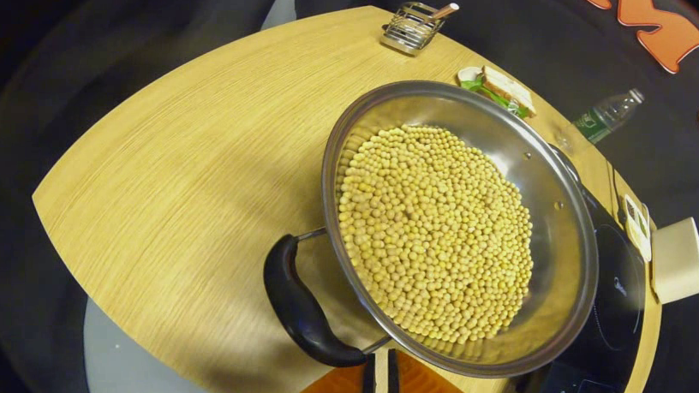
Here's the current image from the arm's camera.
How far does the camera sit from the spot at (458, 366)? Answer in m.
0.11 m
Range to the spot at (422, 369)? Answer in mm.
96 mm
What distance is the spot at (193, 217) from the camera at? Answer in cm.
18 cm
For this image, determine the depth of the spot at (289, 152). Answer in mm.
221 mm
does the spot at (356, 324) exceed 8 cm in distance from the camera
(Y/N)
Y
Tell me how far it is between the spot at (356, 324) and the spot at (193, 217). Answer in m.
0.15 m
